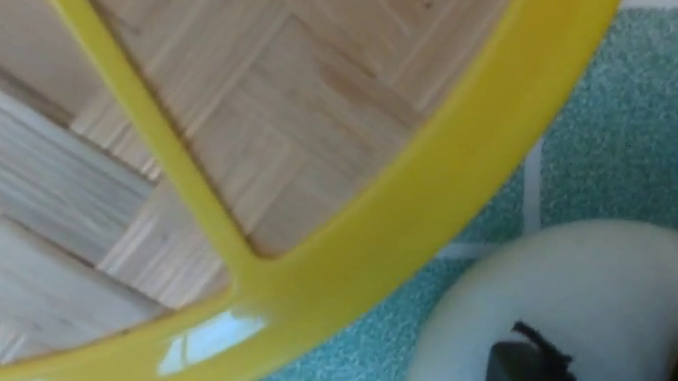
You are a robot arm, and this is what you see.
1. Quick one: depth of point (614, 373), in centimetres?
Approximately 11.3 centimetres.
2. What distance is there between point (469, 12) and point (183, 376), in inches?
Straight line: 2.4 inches.
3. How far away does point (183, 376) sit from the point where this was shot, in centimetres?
Roughly 12.0 centimetres.
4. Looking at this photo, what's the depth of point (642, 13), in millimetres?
141 millimetres from the camera.
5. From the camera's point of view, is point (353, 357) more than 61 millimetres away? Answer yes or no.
Yes.
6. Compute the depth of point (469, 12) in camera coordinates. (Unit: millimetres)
The depth is 118 millimetres.
